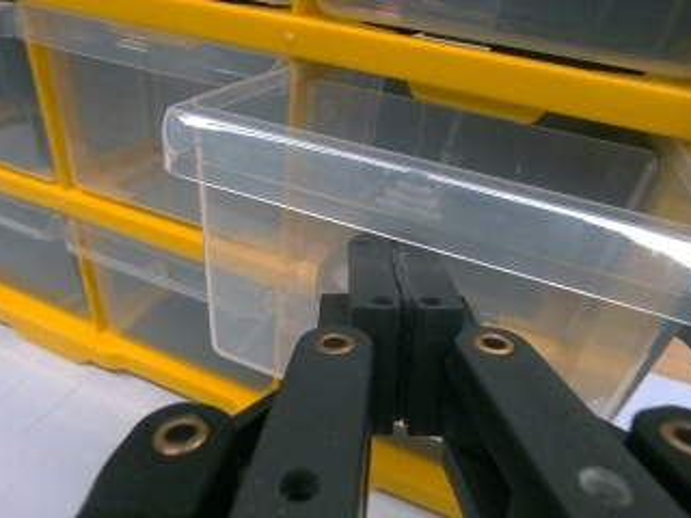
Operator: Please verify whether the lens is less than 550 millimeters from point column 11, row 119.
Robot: yes
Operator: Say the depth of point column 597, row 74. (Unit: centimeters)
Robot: 12.4 centimeters
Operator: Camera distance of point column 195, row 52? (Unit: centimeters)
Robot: 16.2 centimeters
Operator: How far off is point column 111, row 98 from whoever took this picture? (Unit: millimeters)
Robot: 198 millimeters
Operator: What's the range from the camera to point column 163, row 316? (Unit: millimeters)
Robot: 254 millimeters
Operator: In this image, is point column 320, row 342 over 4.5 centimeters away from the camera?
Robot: yes
